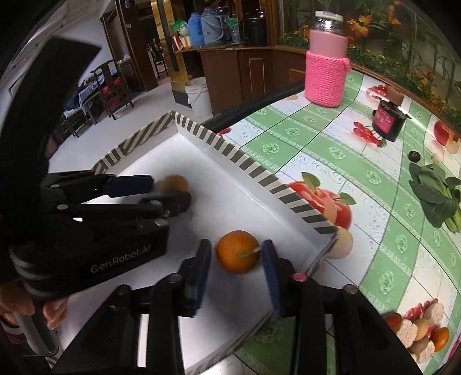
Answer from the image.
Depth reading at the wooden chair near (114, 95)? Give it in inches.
82.3 inches

